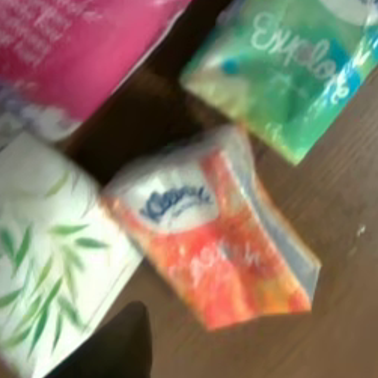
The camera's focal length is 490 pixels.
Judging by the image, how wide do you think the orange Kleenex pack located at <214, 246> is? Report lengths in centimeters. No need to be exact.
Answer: 5
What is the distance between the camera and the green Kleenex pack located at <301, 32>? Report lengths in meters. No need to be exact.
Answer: 0.15
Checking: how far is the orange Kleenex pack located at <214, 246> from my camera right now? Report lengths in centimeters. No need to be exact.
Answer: 18
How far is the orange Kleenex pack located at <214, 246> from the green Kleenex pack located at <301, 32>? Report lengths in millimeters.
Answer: 81
